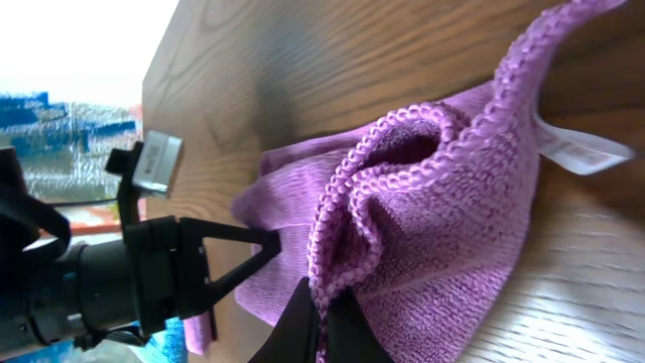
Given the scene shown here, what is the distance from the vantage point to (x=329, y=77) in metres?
0.215

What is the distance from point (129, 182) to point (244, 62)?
16.9cm

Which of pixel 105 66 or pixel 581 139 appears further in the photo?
pixel 105 66

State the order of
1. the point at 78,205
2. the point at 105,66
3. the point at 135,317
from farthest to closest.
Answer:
the point at 78,205, the point at 105,66, the point at 135,317

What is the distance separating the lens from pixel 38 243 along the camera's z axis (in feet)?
0.687

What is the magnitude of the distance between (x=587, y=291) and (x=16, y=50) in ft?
3.254

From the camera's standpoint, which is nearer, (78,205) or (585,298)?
(585,298)

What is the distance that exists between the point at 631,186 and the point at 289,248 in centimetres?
19.5

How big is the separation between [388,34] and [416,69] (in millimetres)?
29

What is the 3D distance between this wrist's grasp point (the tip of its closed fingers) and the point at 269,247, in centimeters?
16.3

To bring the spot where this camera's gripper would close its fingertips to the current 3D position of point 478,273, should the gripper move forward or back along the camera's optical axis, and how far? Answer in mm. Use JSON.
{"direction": "forward", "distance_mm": 23}

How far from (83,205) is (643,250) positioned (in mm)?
1160

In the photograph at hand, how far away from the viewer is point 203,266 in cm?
22.3

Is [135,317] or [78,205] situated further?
[78,205]

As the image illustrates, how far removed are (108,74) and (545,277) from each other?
1.008 metres

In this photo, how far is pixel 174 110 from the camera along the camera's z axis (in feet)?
1.832

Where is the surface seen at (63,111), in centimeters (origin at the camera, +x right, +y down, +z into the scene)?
(-72.4, -19.4, 91.6)

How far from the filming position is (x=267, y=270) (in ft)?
0.864

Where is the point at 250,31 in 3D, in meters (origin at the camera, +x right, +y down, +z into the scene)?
(-0.066, -0.142, 0.311)

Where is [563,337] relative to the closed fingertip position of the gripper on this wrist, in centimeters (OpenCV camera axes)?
(8.5, 2.0, 1.8)

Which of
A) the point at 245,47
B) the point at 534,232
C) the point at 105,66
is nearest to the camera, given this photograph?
the point at 534,232

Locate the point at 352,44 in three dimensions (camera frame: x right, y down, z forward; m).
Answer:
(0.020, -0.082, 0.198)

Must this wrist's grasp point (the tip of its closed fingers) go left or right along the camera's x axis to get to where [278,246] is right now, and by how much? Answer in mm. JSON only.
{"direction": "left", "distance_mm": 32}

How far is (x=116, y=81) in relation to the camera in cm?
89.1

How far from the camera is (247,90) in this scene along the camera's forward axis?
319 millimetres

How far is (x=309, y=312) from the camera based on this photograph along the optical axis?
7.0 centimetres

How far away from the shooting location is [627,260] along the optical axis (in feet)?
0.326
